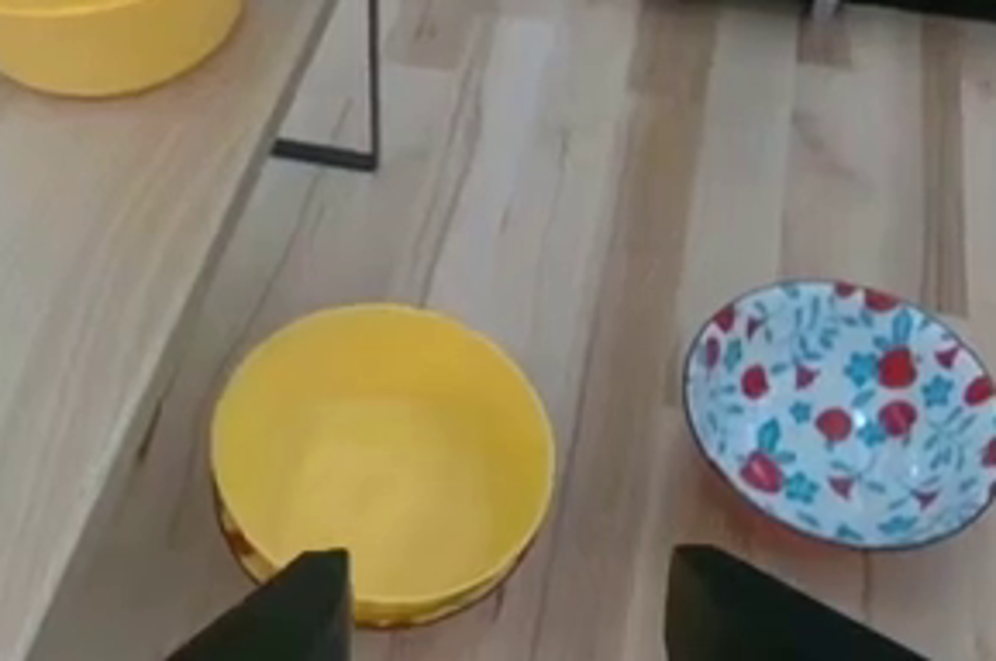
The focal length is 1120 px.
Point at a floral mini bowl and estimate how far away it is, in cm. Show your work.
Position in the image: (842, 397)
Edge pixels: (790, 526), (902, 301)
Span in the image = √((902 - 790)² + (526 - 301)²) = 251 px
Physical span ≈ 10.1 cm
Distance = focal length × physical span / span in the image = 1120 × 10.1 / 251 = 45.1 cm
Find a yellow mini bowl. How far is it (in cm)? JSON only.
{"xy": [115, 49], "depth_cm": 35.7}
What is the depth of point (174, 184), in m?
0.359
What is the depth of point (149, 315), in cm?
33.1
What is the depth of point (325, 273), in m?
0.529
